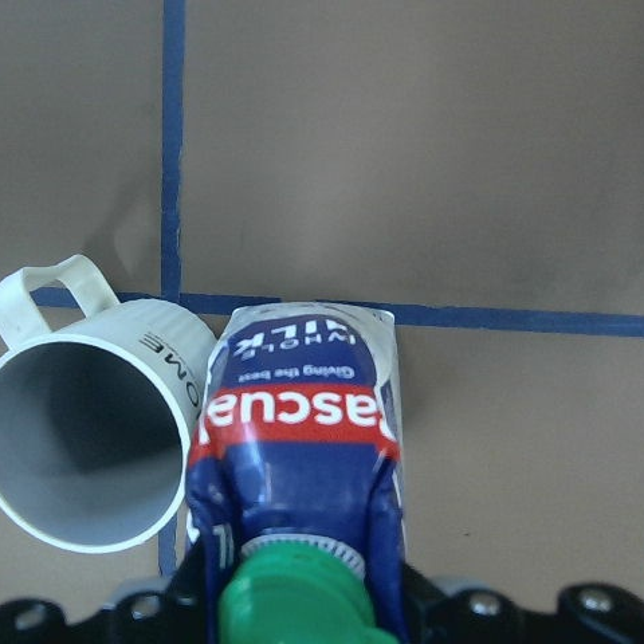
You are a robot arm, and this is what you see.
Operator: What is the separation between the fingertips and the cup at (87, 408)? Give it in centimetres. Number only.
Robot: 15.7
